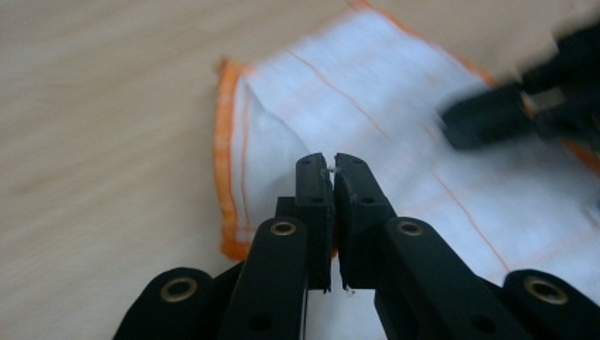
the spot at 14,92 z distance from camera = 18.4cm.
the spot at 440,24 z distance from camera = 24.9cm.
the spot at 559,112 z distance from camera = 13.5cm.
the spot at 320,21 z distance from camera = 23.9cm.
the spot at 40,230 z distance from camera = 14.4cm.
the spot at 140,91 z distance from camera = 19.1cm.
